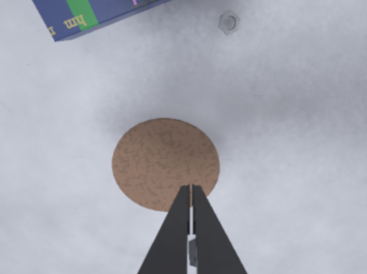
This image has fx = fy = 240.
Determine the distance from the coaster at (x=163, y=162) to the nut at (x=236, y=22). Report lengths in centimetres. 12.2 cm
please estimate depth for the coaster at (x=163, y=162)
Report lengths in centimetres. 21.7 cm
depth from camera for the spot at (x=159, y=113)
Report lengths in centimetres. 20.4 cm
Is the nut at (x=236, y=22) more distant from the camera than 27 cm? no
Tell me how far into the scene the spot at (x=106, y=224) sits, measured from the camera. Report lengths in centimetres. 25.2 cm
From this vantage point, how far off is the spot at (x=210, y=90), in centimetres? 19.6 cm
